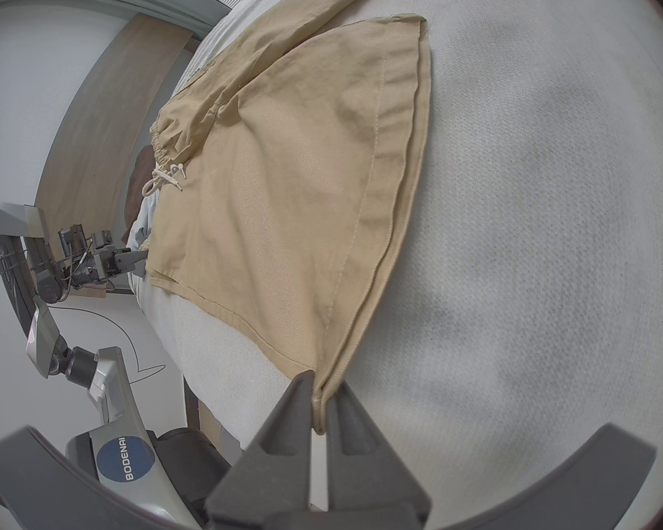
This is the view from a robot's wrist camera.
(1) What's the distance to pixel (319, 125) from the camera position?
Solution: About 0.117 metres from the camera.
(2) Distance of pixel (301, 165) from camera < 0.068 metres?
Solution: no
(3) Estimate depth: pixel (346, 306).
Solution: I'd say 0.087 metres.
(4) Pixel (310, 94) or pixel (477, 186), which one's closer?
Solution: Pixel (477, 186) is nearer.
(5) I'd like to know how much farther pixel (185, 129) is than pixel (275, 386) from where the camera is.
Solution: Something like 0.117 metres.
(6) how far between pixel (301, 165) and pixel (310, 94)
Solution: They're about 0.060 metres apart.
